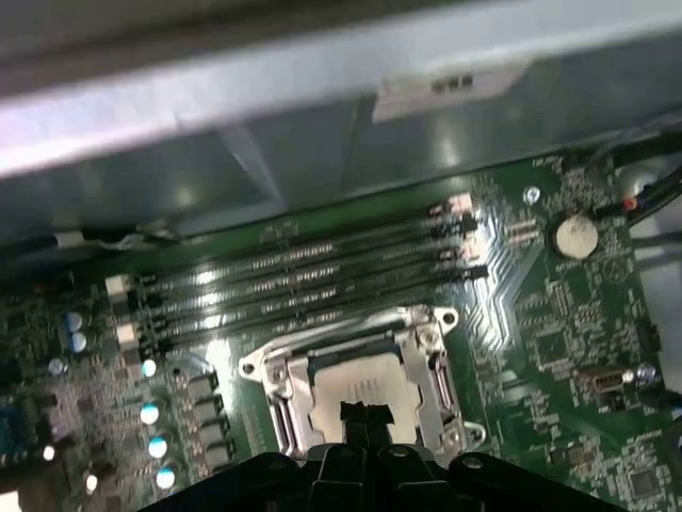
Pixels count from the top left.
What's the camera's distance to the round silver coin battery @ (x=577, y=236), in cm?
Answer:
Around 19.6 cm
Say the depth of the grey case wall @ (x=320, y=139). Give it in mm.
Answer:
Around 99 mm
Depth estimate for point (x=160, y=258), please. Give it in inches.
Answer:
Around 7.6 in
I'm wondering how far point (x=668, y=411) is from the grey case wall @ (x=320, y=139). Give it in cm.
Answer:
Around 22.2 cm
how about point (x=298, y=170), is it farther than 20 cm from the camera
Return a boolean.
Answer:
False
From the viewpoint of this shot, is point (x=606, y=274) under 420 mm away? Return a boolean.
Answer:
True
